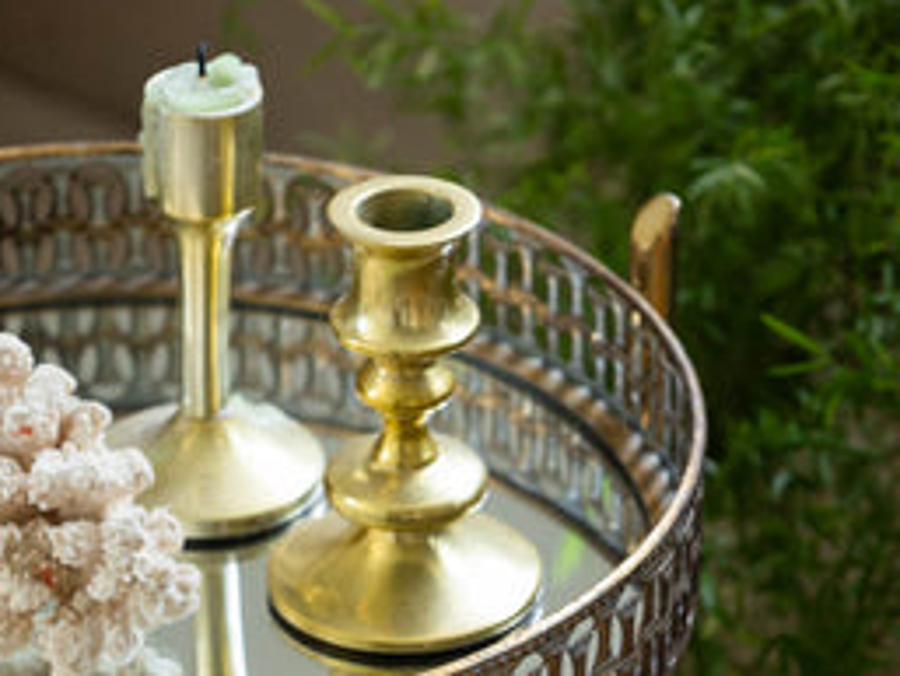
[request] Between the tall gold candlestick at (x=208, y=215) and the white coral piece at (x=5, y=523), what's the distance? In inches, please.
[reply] About 6.3 inches
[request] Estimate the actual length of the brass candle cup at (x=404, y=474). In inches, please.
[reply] About 6.3 inches
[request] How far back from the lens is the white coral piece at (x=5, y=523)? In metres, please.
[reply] About 1.351 metres
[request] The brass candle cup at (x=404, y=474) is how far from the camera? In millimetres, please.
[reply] About 1421 millimetres
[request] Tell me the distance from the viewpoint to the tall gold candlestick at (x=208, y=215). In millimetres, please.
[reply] About 1451 millimetres
